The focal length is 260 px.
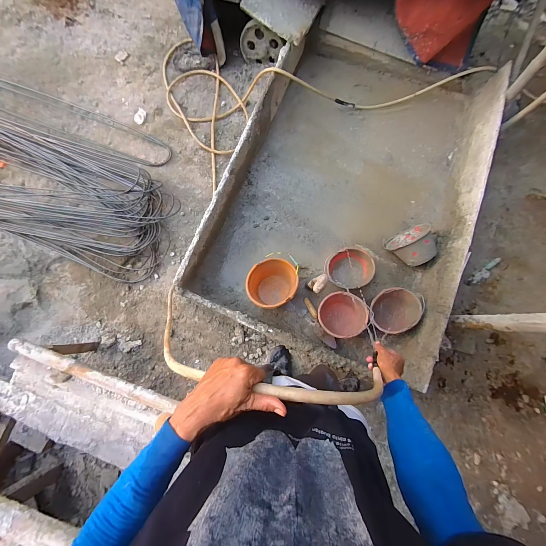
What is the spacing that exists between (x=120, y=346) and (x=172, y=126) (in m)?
1.500

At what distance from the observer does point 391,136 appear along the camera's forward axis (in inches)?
68.43

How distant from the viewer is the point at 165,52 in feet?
6.534

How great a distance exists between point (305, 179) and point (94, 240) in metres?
1.412

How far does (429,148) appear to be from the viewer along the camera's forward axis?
173.0 centimetres

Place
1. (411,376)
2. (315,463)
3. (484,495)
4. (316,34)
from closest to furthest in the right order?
(315,463)
(411,376)
(484,495)
(316,34)

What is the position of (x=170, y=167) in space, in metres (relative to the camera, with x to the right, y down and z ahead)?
(-0.689, -0.706, 1.719)

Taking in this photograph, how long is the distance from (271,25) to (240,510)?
7.211 feet

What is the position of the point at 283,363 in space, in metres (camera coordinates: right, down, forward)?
(0.054, 0.464, 1.317)

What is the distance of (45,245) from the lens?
5.310 feet

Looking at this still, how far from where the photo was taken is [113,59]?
1.994 m

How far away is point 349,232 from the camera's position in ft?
5.228

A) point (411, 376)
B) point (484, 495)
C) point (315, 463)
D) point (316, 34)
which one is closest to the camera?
point (315, 463)

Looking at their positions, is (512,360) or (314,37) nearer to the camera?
(512,360)

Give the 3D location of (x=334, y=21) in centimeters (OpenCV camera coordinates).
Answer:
(41.5, -169.1, 171.8)

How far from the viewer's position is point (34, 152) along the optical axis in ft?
5.674

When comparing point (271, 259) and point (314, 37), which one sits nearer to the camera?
point (271, 259)

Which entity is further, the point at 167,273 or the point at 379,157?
the point at 379,157

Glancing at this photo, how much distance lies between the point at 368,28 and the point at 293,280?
176.2 centimetres

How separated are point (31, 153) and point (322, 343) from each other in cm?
226.4

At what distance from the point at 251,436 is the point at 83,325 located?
63.63 inches

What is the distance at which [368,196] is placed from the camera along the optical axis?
1645 mm

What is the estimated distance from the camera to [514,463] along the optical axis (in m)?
1.327
